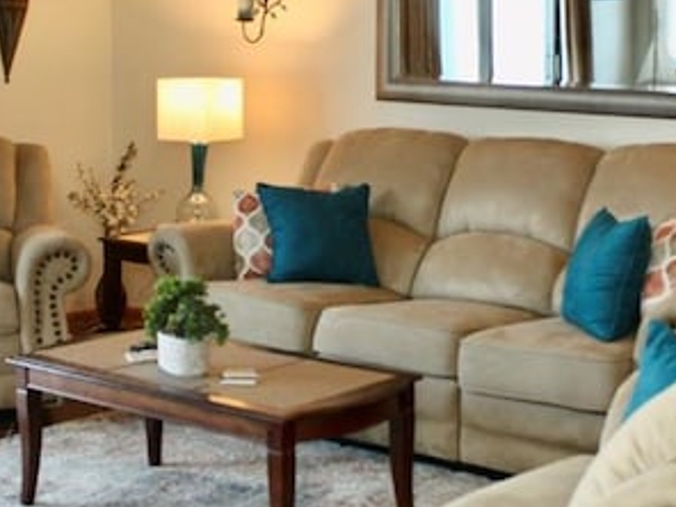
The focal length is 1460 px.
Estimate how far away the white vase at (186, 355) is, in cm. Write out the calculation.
Endpoints: (155, 355), (210, 355)
Real span ≈ 15.1 cm
Span in pixels = 210 − 155 = 55 px
Distance = focal length × real span / span in pixels = 1460 × 15.1 / 55 = 400.8 cm
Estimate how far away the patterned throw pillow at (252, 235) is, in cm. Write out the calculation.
Endpoints: (249, 191), (254, 279)
Real span ≈ 33.2 cm
Span in pixels = √((254 − 249)² + (279 − 191)²) = 88 px
Distance = focal length × real span / span in pixels = 1460 × 33.2 / 88 = 550.8 cm
